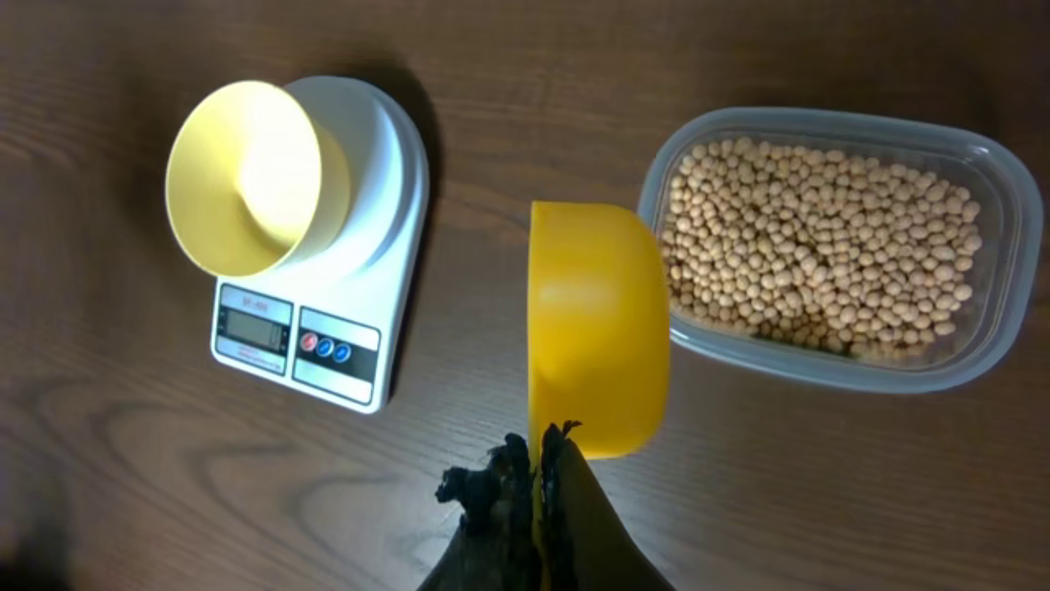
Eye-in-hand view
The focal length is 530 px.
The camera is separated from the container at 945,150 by 22.8 cm.
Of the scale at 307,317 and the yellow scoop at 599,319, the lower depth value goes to the yellow scoop.
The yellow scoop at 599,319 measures 3.0 cm across.
